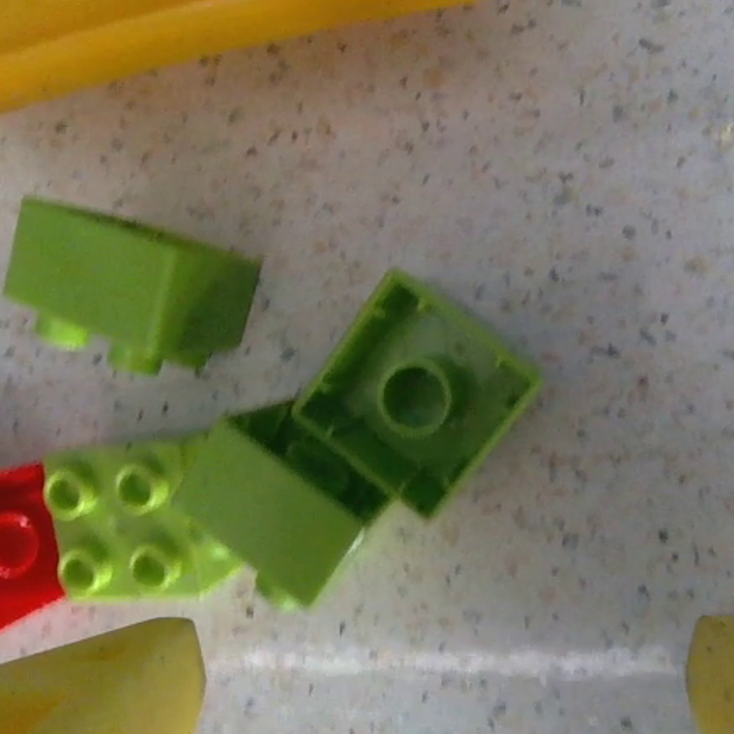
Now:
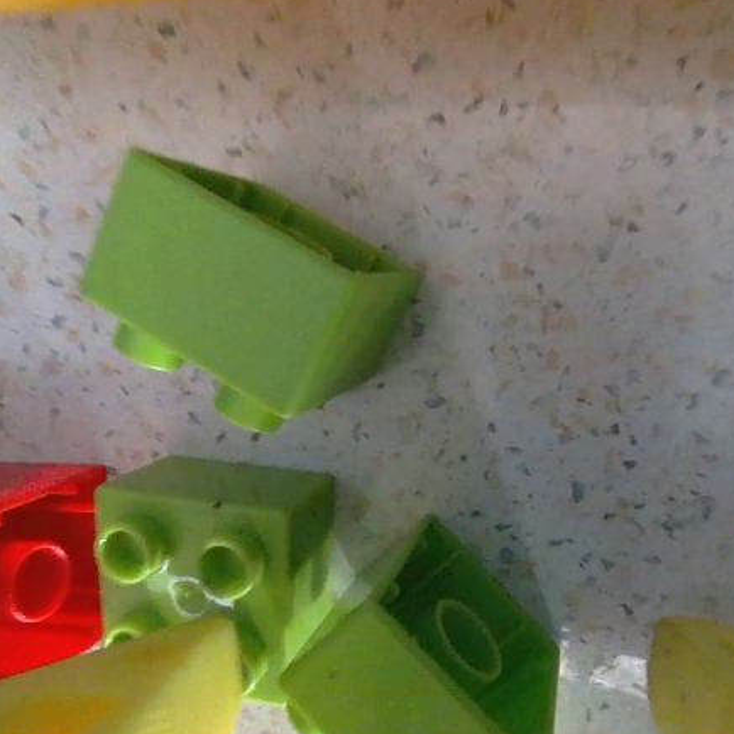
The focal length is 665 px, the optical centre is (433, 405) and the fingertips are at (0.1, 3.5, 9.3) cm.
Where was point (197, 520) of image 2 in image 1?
[115, 459]
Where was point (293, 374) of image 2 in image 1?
[148, 317]
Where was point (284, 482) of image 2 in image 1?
[183, 432]
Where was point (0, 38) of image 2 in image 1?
out of view
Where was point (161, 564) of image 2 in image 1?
[93, 498]
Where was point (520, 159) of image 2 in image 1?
[311, 168]
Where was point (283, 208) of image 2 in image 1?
[140, 223]
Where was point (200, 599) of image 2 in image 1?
[127, 521]
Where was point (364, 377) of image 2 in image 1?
[233, 344]
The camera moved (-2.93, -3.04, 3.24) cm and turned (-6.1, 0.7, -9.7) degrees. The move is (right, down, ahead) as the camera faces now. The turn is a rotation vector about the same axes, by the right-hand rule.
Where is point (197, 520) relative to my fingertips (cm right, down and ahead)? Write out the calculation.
Match in image 1: (115, 459)
Lens distortion: small
Corrected for the turn = (115, 459) rotated by (6.1, -0.7, 9.7) degrees = (106, 333)
Disparity in y = 333 − 520 = -187 px
Pixels from centre = 333 − 405 = -72 px
Depth = (focal length × move down − pixels from centre × move ahead) / disparity = (665 × (-3.04) − (-72) × 3.24) / (-187) = (-2021.6 − (-233.28)) / (-187) = -1788.32 / (-187) = 9.6 cm
Right of the camera = (x − centre x) × depth / focal length = (197 − 433) × 9.6 / 665 = -3.4 cm
Down from the camera = (y − centre y) × depth / focal length = (520 − 405) × 9.6 / 665 = 1.7 cm
Offset = (right, down, depth) − fingertips = (-3.4, 1.7, 9.6) − (0.1, 3.5, 9.3) = (-3.5, -1.8, 0.3) cm
Would the fingertips close on that exact spot? maybe
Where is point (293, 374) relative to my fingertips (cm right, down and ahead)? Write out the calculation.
Match in image 1: (148, 317)
Lens distortion: small
Corrected for the turn = (148, 317) rotated by (6.1, -0.7, 9.7) degrees = (157, 194)
Disparity in y = 194 − 374 = -180 px
Pixels from centre = 194 − 405 = -211 px
Depth = (focal length × move down − pixels from centre × move ahead) / disparity = (665 × (-3.04) − (-211) × 3.24) / (-180) = (-2021.6 − (-683.64)) / (-180) = -1337.96 / (-180) = 7.4 cm
Right of the camera = (x − centre x) × depth / focal length = (293 − 433) × 7.4 / 665 = -1.6 cm
Down from the camera = (y − centre y) × depth / focal length = (374 − 405) × 7.4 / 665 = -0.3 cm
Offset = (right, down, depth) − fingertips = (-1.6, -0.3, 7.4) − (0.1, 3.5, 9.3) = (-1.7, -3.8, -1.9) cm
Would the fingertips close on that exact spot? no
